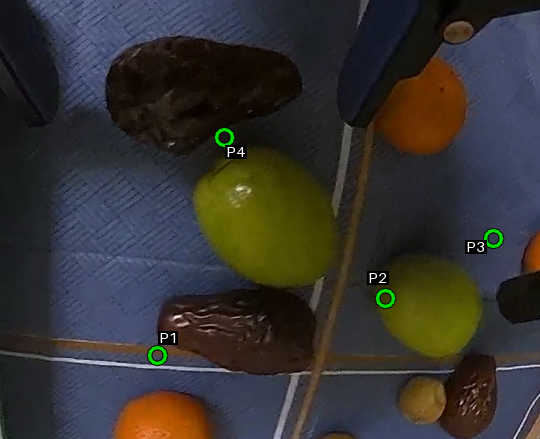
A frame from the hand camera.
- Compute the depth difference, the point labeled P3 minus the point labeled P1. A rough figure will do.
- 3 cm
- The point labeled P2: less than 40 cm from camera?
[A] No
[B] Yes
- B
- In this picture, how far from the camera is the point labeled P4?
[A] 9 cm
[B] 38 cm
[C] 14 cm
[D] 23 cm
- C
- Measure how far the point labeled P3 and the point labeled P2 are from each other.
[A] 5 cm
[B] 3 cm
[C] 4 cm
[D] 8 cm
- D
